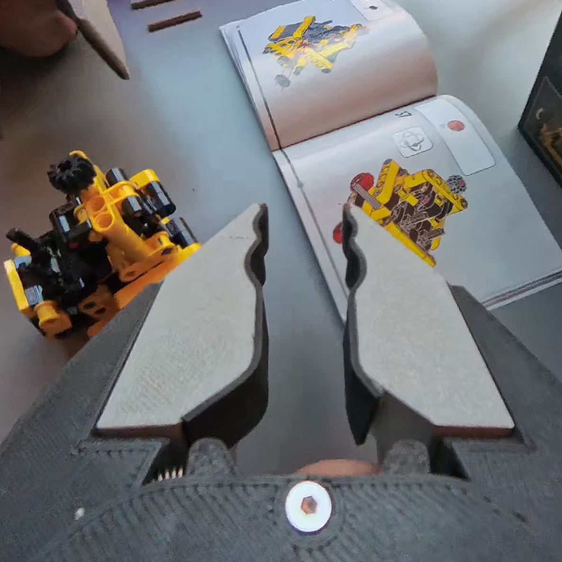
### Tell me the distance from the viewpoint to the surface at <224, 269>. Measure in cm.
10 cm

### Guess how far the surface at <139, 366> is from the lens. Measure in cm.
8 cm

### What's the distance to the surface at <14, 421> from the camera position? Measure in cm.
18 cm

### Estimate the real-world distance between the surface at <224, 269> and the surface at <101, 200>. Measure in cm.
6 cm

